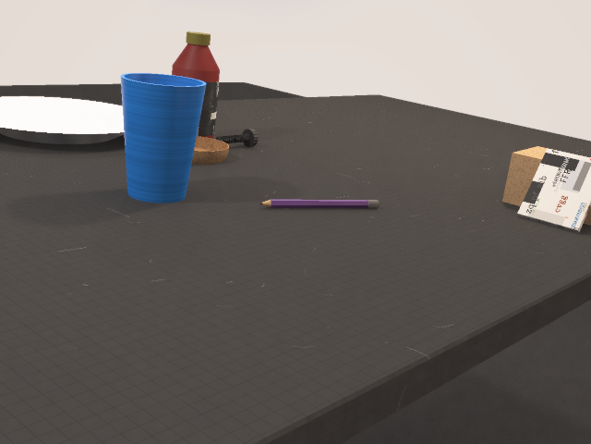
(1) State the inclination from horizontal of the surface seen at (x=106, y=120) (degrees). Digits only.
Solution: 18
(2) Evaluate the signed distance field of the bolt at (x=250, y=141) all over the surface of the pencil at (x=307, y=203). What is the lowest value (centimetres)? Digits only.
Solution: 23.9
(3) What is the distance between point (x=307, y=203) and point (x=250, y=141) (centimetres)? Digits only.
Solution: 27.1
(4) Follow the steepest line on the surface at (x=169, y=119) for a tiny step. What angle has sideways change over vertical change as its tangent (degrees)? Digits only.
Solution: 6
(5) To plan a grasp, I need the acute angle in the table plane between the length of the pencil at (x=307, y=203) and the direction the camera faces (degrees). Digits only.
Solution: 67
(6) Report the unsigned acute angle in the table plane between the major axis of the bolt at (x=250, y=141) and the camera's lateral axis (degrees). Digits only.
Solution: 47
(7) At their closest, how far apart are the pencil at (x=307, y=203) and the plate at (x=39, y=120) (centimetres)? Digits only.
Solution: 24.1
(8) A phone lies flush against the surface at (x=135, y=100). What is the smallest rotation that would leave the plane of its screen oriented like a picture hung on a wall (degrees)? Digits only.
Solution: 6
